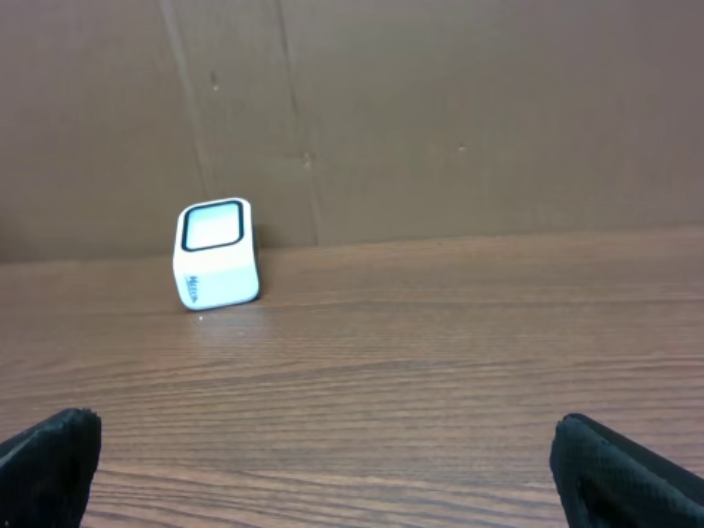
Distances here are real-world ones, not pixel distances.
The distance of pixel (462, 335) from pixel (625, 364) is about 13 centimetres.
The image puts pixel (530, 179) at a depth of 61 centimetres.
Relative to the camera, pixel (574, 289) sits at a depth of 49 centimetres.
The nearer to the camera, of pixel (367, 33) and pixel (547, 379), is pixel (547, 379).
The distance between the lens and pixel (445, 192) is 63 centimetres.
